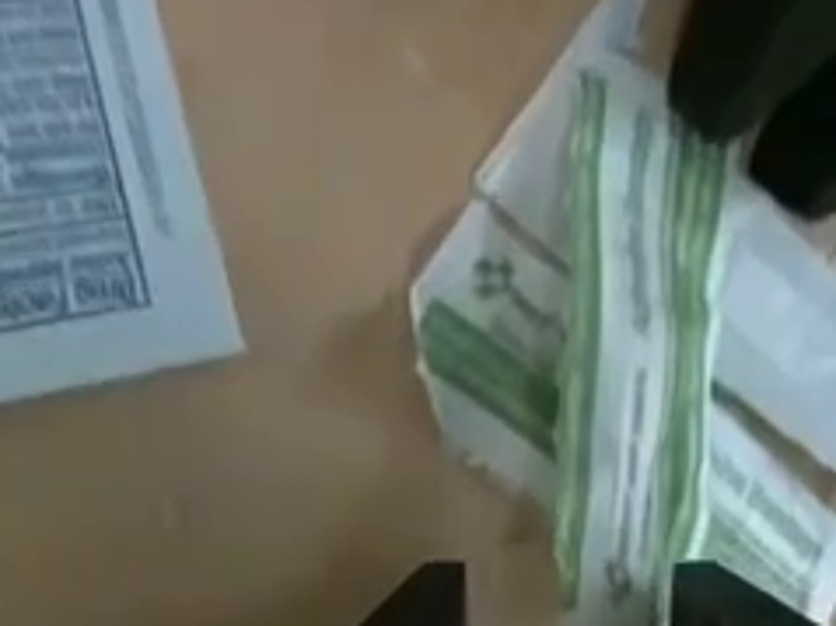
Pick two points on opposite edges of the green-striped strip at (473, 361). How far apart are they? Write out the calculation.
Actual size ≈ 1.6 cm
Edge pixels: (426, 327), (553, 419)
Apparent size = sqrt((553 - 426)^2 + (419 - 327)^2) = 157 px
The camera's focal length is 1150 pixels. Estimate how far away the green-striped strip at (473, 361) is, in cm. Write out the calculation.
Depth = focal length * actual size / apparent size = 1150 * 1.6 / 157 = 11.7 cm
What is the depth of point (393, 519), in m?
0.11
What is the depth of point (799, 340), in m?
0.13
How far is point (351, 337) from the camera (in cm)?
10.6
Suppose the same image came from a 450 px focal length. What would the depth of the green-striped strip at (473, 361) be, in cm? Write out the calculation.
Depth = focal length * actual size / apparent size = 450 * 1.6 / 157 = 4.6 cm
